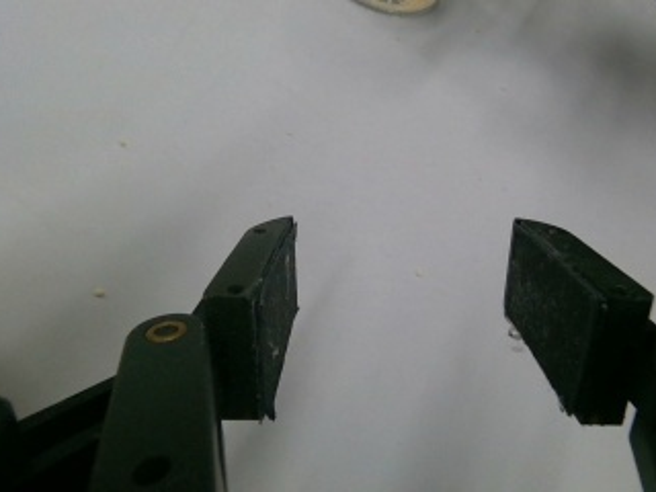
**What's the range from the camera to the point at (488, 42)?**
It's 0.258 meters away.

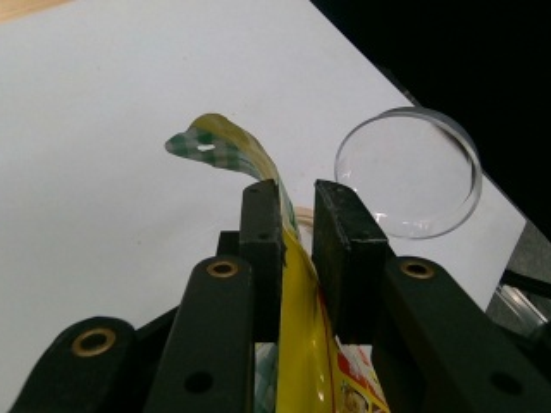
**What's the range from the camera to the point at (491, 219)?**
It's 0.458 meters away.

